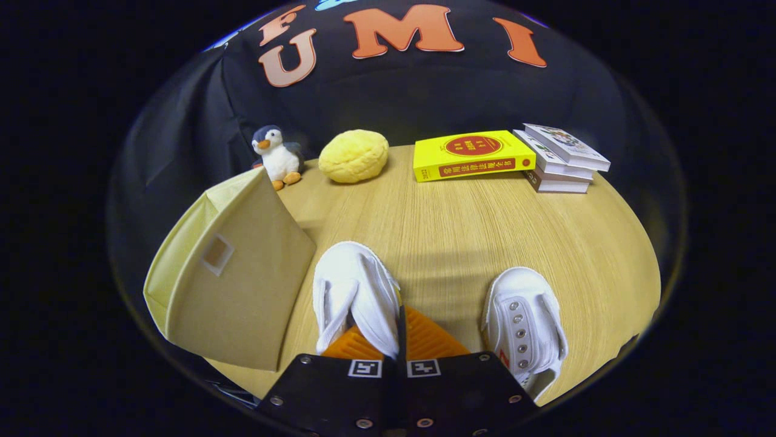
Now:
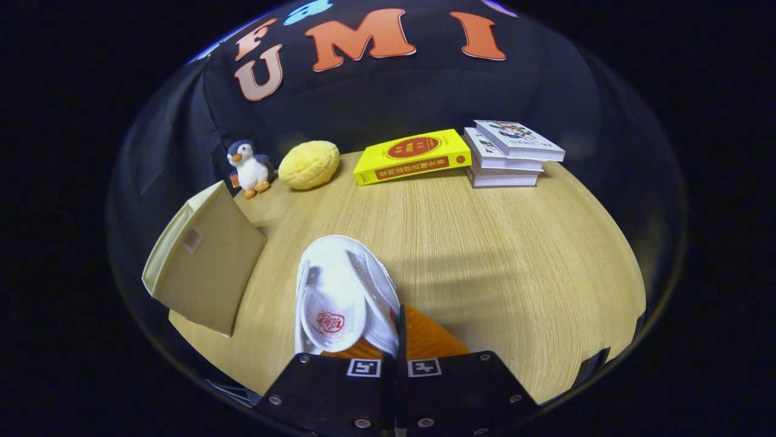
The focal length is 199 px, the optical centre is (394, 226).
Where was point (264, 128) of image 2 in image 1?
[291, 116]
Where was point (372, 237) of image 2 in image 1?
[453, 241]
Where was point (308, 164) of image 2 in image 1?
[360, 154]
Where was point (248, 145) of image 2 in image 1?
[278, 131]
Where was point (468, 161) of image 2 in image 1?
[532, 165]
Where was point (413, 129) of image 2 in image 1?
[459, 126]
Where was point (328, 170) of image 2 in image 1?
[380, 162]
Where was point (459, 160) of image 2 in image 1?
[524, 163]
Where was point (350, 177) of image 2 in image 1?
[403, 172]
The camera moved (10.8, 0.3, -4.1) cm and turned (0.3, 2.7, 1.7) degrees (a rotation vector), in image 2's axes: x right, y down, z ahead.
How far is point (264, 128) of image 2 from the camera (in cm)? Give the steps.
Same point in image 1: (291, 116)
Lens distortion: too large to triangulate
Depth by eye ≈ 63.8 cm
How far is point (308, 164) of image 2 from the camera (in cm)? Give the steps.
Same point in image 1: (360, 154)
Lens distortion: too large to triangulate
Depth by eye ≈ 41.8 cm
